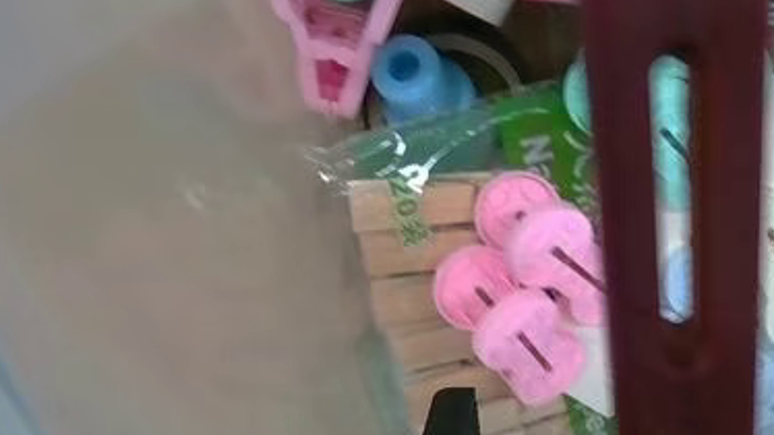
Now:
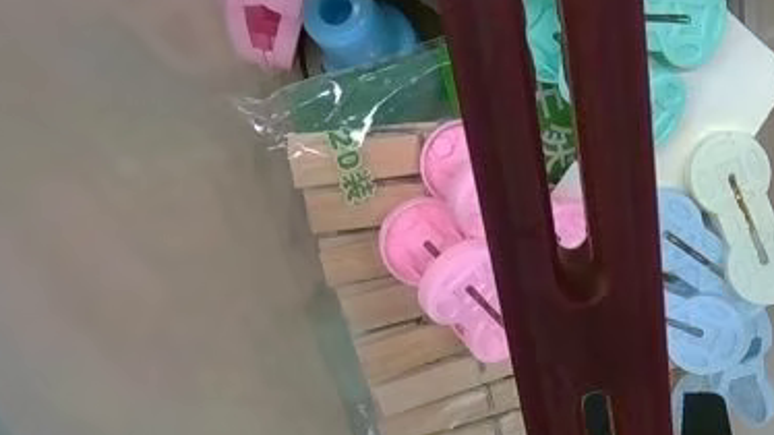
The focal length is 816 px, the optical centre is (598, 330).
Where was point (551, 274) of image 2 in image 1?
[660, 348]
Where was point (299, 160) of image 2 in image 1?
[359, 206]
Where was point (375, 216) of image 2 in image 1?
[429, 261]
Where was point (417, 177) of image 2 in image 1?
[470, 224]
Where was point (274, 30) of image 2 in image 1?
[341, 82]
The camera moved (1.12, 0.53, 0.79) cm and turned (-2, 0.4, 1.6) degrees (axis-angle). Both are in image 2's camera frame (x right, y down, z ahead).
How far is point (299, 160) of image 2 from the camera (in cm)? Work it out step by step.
In image 1: (359, 206)
Lens distortion: small
Corrected for the turn = (359, 206) rotated by (2, -0.4, -1.6) degrees = (348, 183)
Parallax in x = 348 - 299 = 49 px
Pixels from centre = 348 - 598 = -250 px
Depth = (focal length · move right - pixels from centre · move ahead) / parallax = (816 · 1.12 - (-250) · 0.79) / 49 = (913.92 - (-197.5)) / 49 = 1111.42 / 49 = 22.7 cm
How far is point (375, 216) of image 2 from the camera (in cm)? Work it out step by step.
In image 1: (429, 261)
Lens distortion: small
Corrected for the turn = (429, 261) rotated by (2, -0.4, -1.6) degrees = (420, 237)
Parallax in x = 420 - 375 = 45 px
Pixels from centre = 420 - 598 = -178 px
Depth = (focal length · move right - pixels from centre · move ahead) / parallax = (816 · 1.12 - (-178) · 0.79) / 45 = (913.92 - (-140.62)) / 45 = 1054.54 / 45 = 23.4 cm
